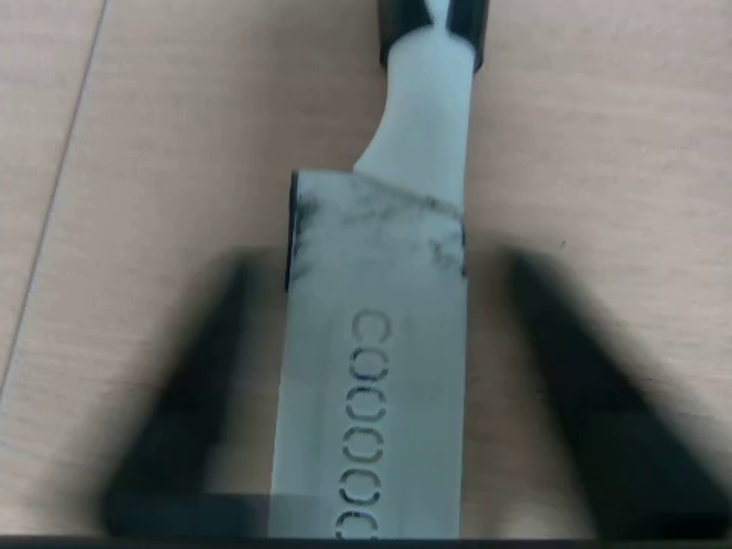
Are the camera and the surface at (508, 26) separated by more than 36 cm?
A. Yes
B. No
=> B.
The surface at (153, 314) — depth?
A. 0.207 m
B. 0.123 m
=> B.
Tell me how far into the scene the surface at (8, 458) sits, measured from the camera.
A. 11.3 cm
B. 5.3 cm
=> A.
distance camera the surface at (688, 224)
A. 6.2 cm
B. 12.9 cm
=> B.
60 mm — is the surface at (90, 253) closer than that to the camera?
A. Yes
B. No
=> B.
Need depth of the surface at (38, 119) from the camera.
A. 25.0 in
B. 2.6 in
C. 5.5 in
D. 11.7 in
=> C.
